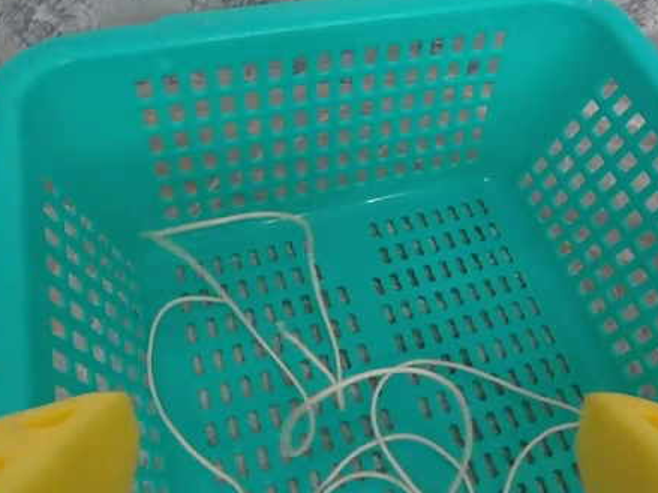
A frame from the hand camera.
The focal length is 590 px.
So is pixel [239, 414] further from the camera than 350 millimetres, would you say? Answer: No
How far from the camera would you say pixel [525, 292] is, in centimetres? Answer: Roughly 28.7 centimetres
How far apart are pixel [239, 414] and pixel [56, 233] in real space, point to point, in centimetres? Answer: Roughly 10.6 centimetres
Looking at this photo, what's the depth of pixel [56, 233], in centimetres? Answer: Roughly 20.4 centimetres
